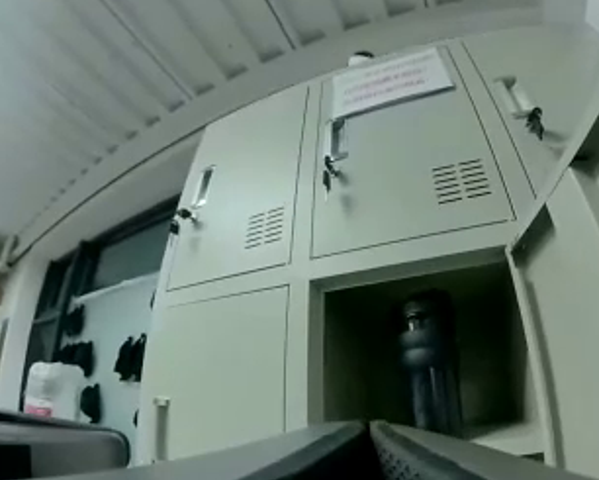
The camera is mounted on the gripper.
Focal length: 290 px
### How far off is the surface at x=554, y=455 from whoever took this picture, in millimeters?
That's 162 mm.

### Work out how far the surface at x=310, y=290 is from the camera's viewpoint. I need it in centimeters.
It's roughly 38.2 cm from the lens.

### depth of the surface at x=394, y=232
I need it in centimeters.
It's about 36.1 cm away.

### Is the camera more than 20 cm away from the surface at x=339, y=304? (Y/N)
Y

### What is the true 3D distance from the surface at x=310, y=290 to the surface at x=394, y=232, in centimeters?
It comes to 13.3 cm.

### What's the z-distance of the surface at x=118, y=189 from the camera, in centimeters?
Around 235.1 cm.

